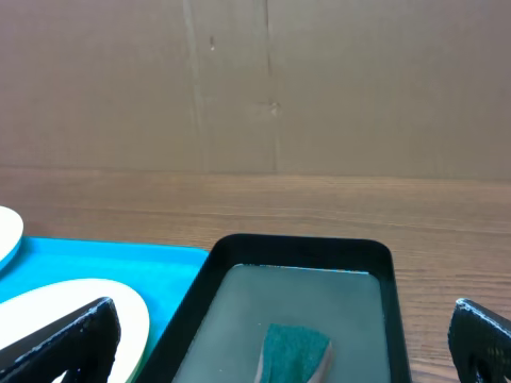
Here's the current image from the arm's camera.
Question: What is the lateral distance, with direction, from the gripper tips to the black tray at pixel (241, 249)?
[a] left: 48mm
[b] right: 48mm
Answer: a

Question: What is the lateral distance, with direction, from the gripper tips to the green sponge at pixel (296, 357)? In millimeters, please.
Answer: right: 10mm

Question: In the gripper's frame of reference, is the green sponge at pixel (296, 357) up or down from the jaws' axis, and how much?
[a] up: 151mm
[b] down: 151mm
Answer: b

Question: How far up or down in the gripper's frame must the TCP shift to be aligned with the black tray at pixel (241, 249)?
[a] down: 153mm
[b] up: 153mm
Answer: a

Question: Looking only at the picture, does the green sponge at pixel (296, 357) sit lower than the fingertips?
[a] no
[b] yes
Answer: b

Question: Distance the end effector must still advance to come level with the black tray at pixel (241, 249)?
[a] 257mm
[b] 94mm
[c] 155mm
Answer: a

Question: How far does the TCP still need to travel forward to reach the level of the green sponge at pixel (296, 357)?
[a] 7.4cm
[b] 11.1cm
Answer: b

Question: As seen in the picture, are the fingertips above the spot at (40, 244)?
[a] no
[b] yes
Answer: a

